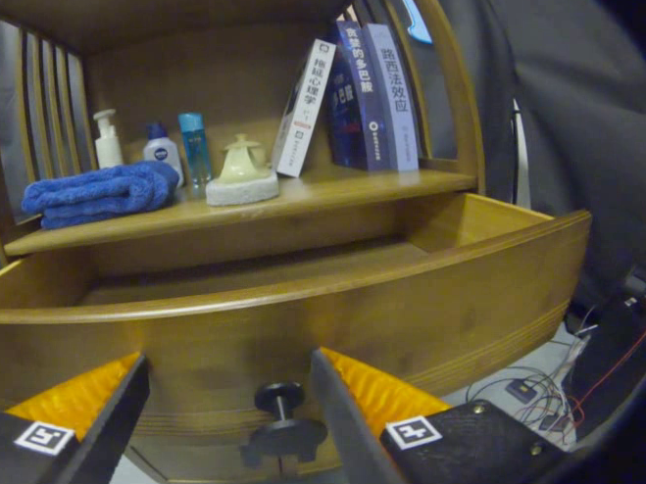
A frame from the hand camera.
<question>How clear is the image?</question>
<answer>The image is a little soft and grainy, but the main objects are easy to make out.</answer>
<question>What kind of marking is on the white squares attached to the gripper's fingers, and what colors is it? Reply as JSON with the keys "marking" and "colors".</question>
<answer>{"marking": "square fiducial tag", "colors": ["black", "white"]}</answer>
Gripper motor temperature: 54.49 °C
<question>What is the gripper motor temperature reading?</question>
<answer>54.49 °C</answer>
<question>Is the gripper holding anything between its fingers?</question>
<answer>No, the gripper's fingers are open and nothing is held between them.</answer>
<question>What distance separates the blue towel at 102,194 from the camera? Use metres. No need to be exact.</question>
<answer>0.27 m</answer>
